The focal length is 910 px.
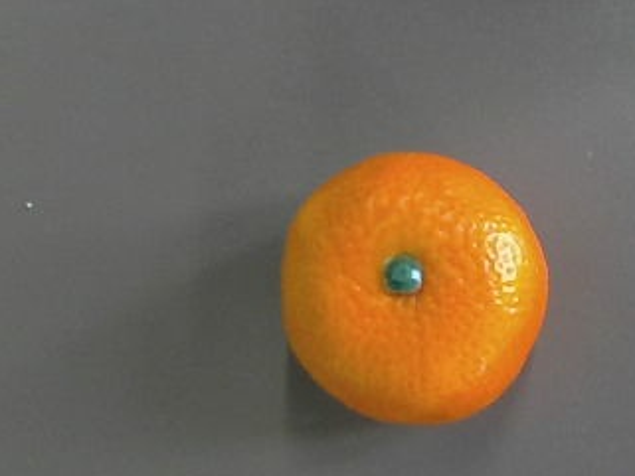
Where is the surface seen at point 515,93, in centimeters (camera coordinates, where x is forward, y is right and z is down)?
(27.6, 6.1, -4.5)

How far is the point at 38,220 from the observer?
1.016ft

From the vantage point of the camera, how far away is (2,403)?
0.30 metres

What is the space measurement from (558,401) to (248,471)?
9.4cm

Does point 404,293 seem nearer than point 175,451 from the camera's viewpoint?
Yes

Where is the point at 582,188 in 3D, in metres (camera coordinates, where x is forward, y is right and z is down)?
(0.267, 0.079, -0.015)

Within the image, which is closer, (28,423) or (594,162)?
(594,162)

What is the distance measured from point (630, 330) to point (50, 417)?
0.18 meters

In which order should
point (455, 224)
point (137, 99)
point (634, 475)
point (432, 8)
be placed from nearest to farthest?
point (455, 224) → point (634, 475) → point (432, 8) → point (137, 99)

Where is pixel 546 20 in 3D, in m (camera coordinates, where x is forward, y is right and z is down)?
(0.276, 0.071, -0.068)

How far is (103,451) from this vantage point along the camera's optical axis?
294 mm

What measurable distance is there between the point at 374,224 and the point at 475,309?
0.03 meters

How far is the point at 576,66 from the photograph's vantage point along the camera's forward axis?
272mm

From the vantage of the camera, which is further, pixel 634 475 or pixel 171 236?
pixel 171 236

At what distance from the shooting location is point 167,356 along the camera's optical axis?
0.29 meters

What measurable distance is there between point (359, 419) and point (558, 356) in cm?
6.2

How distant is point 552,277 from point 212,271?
10.5cm

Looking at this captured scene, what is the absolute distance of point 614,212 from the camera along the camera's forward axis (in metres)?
0.26

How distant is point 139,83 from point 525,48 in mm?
126

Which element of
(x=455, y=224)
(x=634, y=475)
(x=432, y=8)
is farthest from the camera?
(x=432, y=8)

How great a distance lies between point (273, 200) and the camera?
0.954 feet

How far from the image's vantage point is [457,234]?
0.22 m

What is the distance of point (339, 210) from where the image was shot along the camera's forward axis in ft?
0.75
